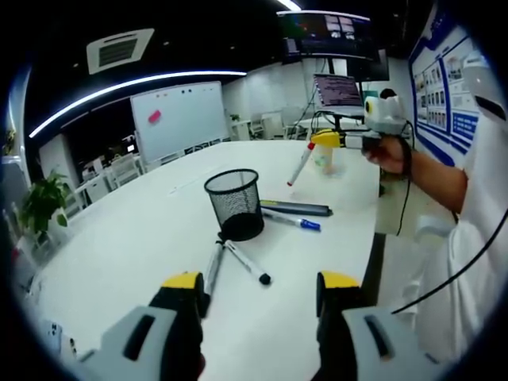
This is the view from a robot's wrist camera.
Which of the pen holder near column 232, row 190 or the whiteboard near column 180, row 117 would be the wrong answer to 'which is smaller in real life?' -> the whiteboard
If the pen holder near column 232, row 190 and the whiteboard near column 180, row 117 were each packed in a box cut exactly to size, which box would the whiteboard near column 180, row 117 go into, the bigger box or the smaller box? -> the bigger box
